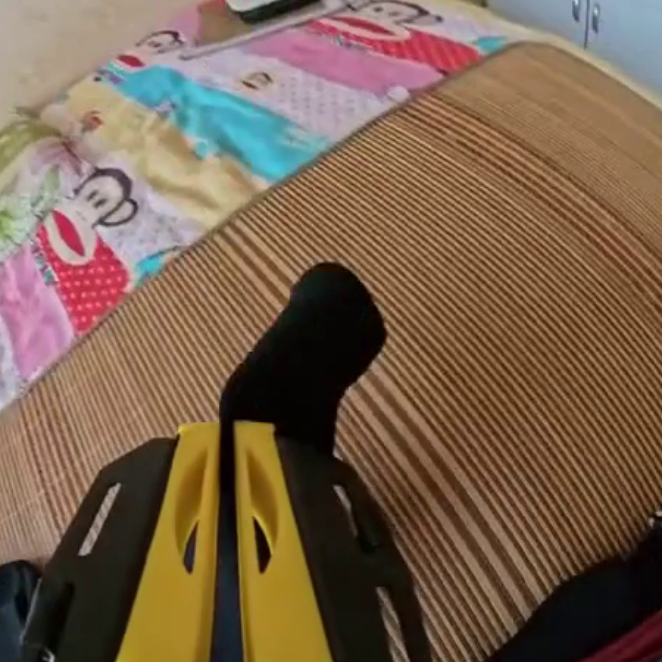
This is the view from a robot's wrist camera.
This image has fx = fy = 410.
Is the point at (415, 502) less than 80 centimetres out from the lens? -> yes
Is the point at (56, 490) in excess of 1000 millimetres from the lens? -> no
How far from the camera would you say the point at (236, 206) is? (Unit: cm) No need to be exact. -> 62
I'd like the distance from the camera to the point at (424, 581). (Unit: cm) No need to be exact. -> 34
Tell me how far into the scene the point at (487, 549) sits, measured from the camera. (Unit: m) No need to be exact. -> 0.36
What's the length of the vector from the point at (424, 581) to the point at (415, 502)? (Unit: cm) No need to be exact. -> 8
